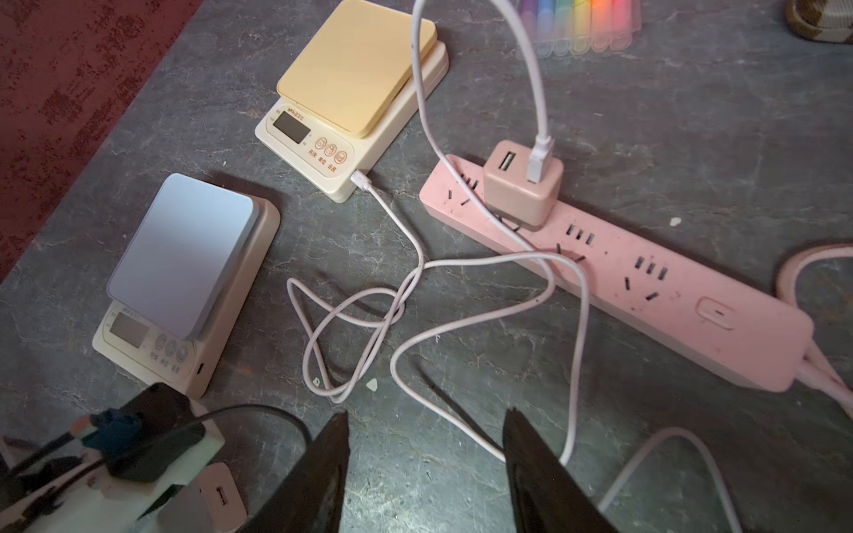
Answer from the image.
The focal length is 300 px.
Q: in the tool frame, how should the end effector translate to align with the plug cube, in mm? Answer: 54 millimetres right, 48 millimetres up
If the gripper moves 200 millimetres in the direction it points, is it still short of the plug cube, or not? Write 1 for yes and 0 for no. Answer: 0
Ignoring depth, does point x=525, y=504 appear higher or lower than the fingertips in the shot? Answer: lower
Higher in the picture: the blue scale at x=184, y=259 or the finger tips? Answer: the blue scale at x=184, y=259
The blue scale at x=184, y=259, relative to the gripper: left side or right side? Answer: left
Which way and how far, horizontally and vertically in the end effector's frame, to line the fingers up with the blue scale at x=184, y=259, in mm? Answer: 213 millimetres left, 30 millimetres down
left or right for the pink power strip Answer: right
